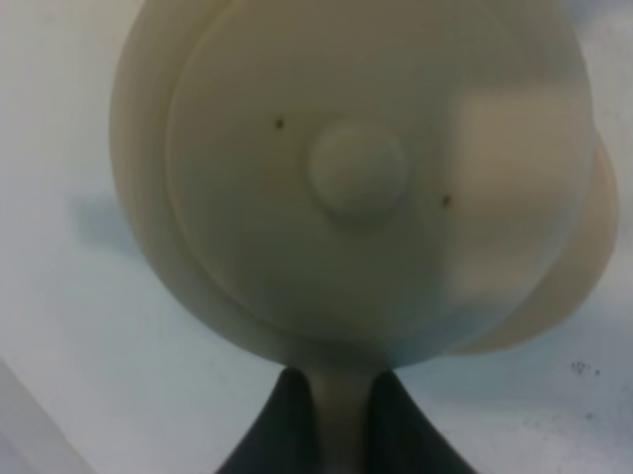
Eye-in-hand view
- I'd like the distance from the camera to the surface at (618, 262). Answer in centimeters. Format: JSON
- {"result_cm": 18.8}
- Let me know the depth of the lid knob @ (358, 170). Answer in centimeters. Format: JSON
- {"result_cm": 9.1}
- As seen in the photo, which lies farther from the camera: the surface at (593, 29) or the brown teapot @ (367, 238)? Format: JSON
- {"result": "surface at (593, 29)"}
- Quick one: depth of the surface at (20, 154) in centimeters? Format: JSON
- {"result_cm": 26.9}
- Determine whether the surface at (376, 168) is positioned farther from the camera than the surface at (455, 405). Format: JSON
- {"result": false}
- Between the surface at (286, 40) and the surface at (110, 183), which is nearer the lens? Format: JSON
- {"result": "surface at (286, 40)"}
